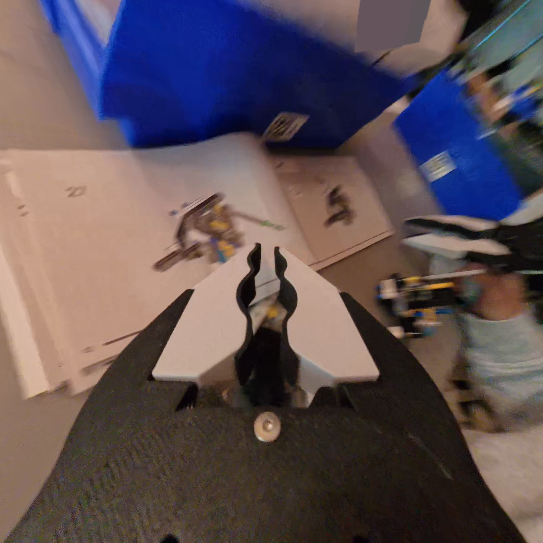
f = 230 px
- What's the z-distance of the open instruction booklet near (x=117, y=235) from the camera? Answer in cm.
- approximately 13.6cm
- Compare the spot at pixel (x=141, y=350) with the spot at pixel (x=75, y=349): which one is closer to the camera?
- the spot at pixel (x=141, y=350)
- Report the depth value at the spot at pixel (x=511, y=17). Answer in cm.
- approximately 392.1cm
- Give me the range from the camera to the spot at pixel (x=58, y=184). Answer in cm.
- approximately 13.0cm
- At what distance from the camera does the spot at pixel (x=299, y=384) appear? Answer in cm.
- approximately 7.6cm
- Is the spot at pixel (x=236, y=531) nearer the camera than the spot at pixel (x=325, y=316) is?
- yes
- How far apart, point to point, are the spot at pixel (x=511, y=17) and the open instruction booklet near (x=117, y=235)? Answer in cm.
- approximately 715.0cm
